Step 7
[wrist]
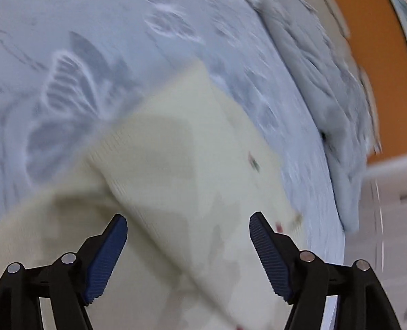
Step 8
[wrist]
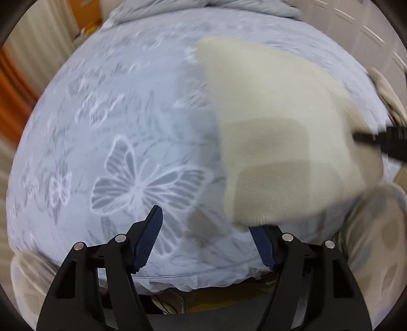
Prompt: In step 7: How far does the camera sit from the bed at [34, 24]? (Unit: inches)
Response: About 4.0 inches.

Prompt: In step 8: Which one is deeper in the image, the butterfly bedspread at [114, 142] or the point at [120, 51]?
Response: The point at [120, 51].

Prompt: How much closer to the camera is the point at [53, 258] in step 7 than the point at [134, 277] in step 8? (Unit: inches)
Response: 1.9 inches.

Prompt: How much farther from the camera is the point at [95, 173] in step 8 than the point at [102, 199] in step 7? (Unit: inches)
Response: 2.0 inches.

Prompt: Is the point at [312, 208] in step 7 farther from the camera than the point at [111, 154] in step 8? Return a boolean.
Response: True

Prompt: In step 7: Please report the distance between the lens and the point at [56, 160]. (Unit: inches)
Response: About 4.5 inches.

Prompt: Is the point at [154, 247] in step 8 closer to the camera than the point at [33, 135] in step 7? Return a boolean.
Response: False

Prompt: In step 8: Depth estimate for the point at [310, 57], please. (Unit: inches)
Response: About 12.0 inches.

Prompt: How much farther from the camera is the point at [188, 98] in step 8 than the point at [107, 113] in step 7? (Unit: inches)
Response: 3.0 inches.

